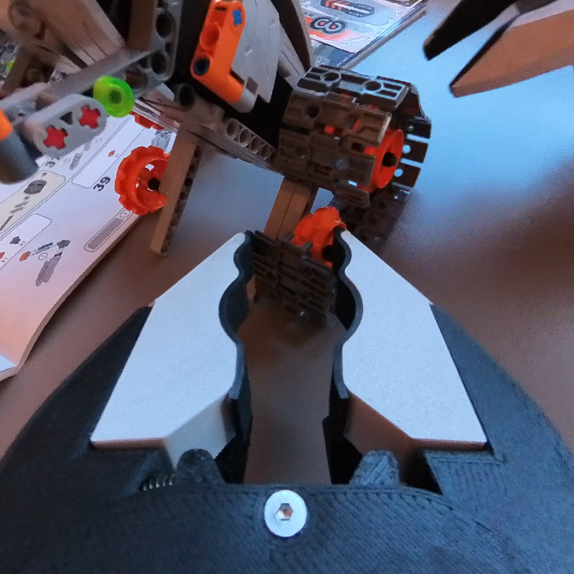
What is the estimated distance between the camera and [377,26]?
0.877ft

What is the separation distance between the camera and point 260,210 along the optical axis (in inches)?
8.19

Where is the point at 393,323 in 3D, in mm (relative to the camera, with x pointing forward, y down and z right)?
(88, 9, 26)

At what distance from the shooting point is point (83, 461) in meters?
0.063

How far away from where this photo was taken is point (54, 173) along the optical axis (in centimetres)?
24.8

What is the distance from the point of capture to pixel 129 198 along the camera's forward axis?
0.630ft

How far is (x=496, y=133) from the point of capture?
206 millimetres

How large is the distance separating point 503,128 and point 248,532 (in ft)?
0.805

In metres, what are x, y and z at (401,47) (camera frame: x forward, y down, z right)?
(0.256, -0.182, 0.087)

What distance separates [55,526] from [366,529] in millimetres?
45

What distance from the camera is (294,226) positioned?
143 mm

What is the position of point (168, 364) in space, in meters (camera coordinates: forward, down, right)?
(0.080, 0.016, -0.026)

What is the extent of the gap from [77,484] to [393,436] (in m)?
0.053

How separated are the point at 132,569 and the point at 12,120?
7.7cm

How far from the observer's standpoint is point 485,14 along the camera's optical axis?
132 millimetres

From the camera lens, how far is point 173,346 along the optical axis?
84 mm

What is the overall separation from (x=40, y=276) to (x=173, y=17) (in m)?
0.172
